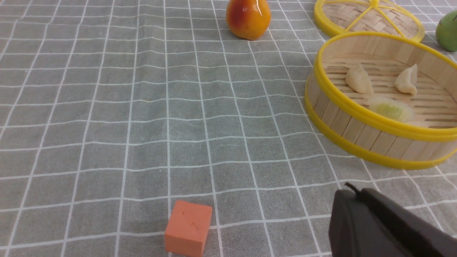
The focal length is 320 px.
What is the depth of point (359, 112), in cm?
37.7
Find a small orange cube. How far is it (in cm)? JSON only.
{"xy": [188, 228], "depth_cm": 28.5}
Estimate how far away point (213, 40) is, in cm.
57.1
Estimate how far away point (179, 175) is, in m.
0.365
